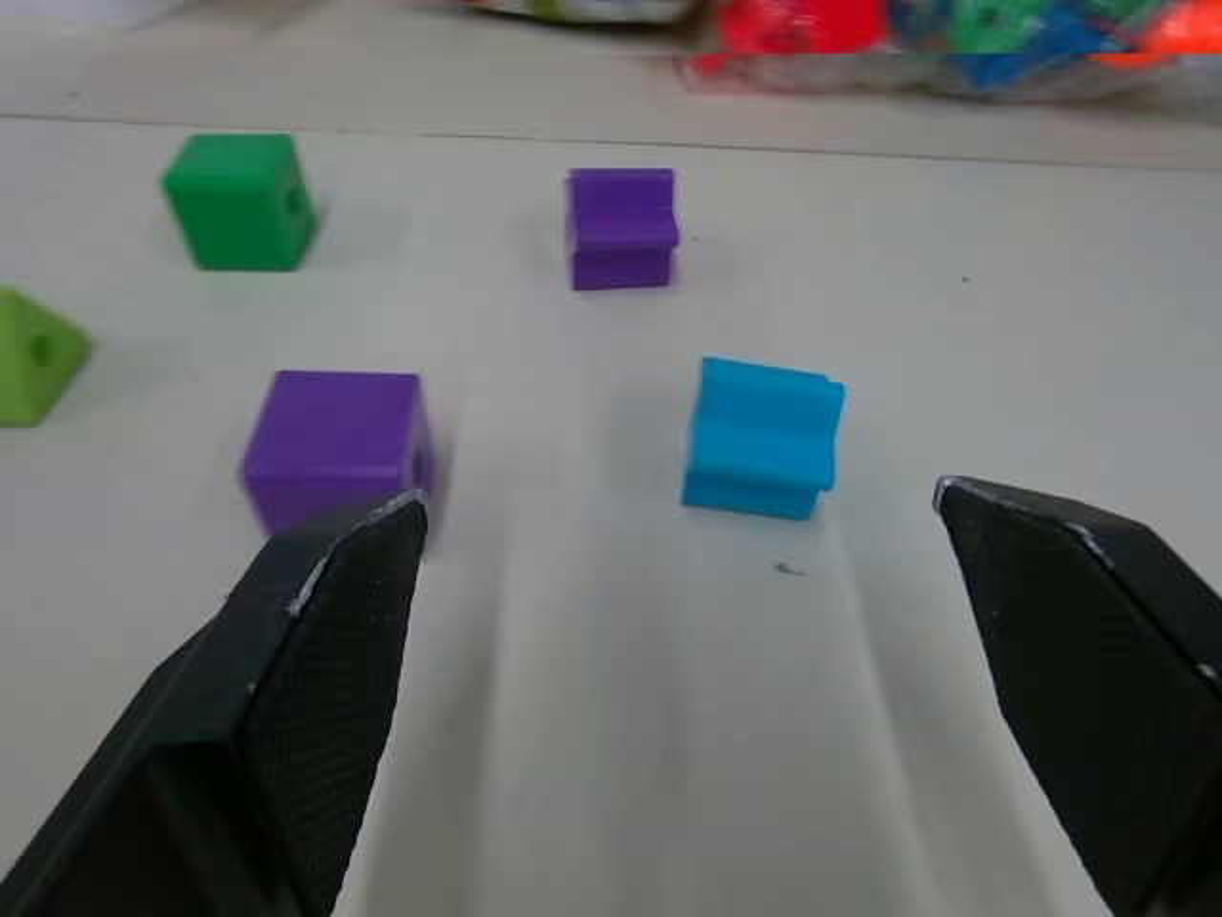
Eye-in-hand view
Measured across, the light blue block at [762, 438] comes to 31 mm.
The camera is separated from the light blue block at [762, 438] by 161 mm.
A string stretched from the purple block at [337, 446] to the light blue block at [762, 438] would measure 87 mm.
